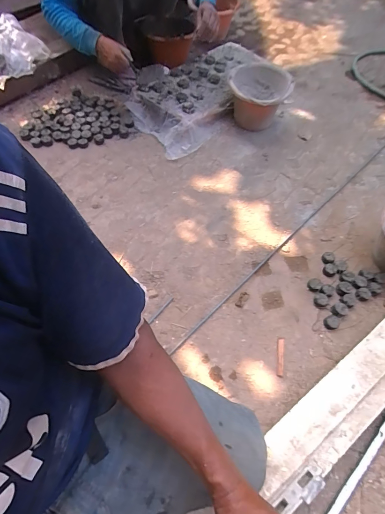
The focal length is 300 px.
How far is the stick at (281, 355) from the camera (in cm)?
75.5
